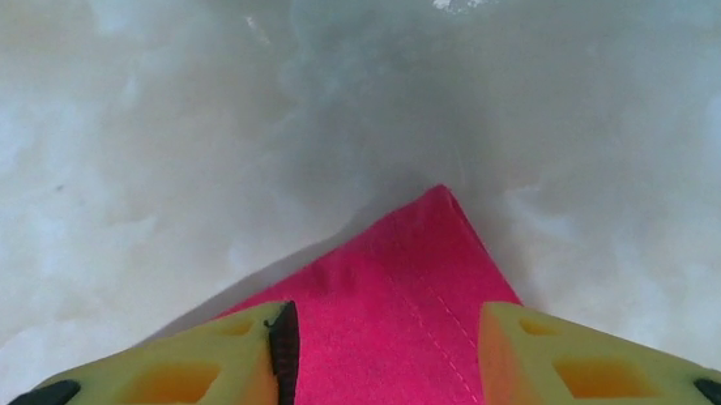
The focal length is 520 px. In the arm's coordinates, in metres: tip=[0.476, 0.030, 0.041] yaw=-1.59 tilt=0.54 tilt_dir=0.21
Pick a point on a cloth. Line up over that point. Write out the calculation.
Cloth: pixel (388, 305)
Where the gripper would land: (402, 292)
Error right in the image ≈ -0.004 m
Error up in the image ≈ -0.003 m
Image right, in the arm's axes = (cos(yaw), sin(yaw)) = (cos(-1.59), sin(-1.59)) = (-0.019, -1.000)
Image up, in the arm's axes = (-sin(yaw), cos(yaw)) = (1.000, -0.019)
Move = error right × image right + error up × image up = -0.004 × (-0.019, -1.000) + (-0.003) × (1.000, -0.019) = (-0.003, 0.004) m
Goal = tip + move = (0.476, 0.030) + (-0.003, 0.004) = (0.473, 0.034) m
Length of the move = √((-0.003)² + 0.004²) = 0.005 m
Lined up already (within 0.02 m)? 0.005 < 0.02, so yes
